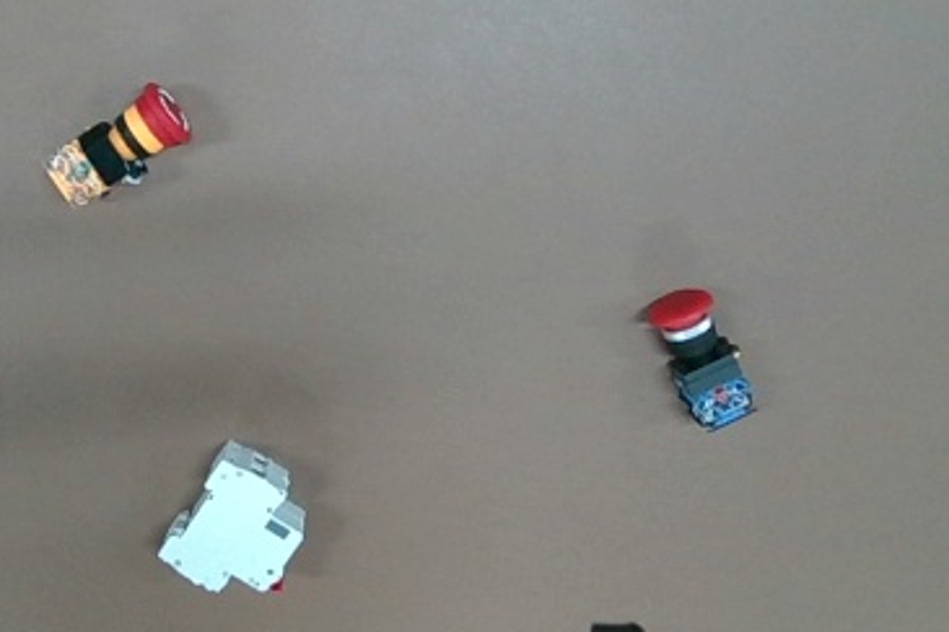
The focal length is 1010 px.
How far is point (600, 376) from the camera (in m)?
0.606
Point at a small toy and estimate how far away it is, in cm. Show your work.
Position in the image: (709, 379)
Endpoints: (674, 291), (729, 422)
Apparent size = √((729 - 674)² + (422 - 291)²) = 142 px
Physical size ≈ 8.3 cm
Depth = focal length · physical size / apparent size = 1010 · 8.3 / 142 = 59.0 cm
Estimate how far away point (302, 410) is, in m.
0.609
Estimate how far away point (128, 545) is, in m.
0.625
